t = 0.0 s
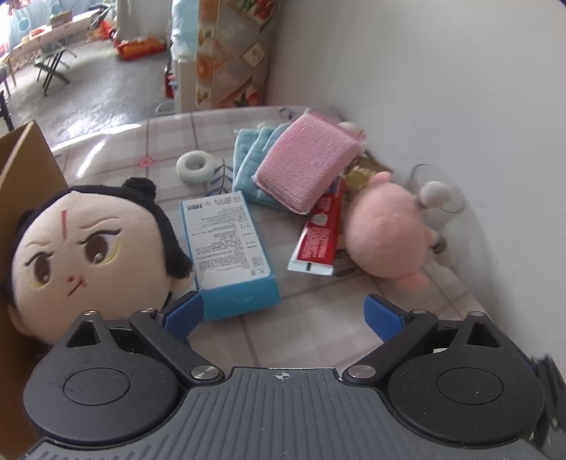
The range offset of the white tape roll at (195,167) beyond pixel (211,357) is 110 millimetres.
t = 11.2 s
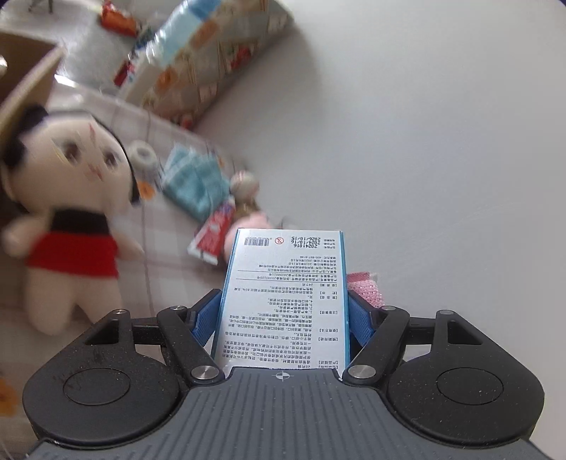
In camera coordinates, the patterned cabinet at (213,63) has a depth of 585 millimetres.
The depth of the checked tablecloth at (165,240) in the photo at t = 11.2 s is 321 millimetres.
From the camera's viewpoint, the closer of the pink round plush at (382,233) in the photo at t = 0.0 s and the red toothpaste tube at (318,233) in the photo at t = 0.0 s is the pink round plush.
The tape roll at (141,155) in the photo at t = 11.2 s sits 350 millimetres from the camera.
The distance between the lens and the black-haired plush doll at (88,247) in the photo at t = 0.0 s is 122 millimetres.
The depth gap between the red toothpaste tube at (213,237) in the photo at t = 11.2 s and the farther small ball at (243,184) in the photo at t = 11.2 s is 112 millimetres.
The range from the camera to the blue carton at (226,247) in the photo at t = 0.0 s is 226 millimetres.
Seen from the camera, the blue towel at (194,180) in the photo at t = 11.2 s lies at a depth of 409 millimetres.
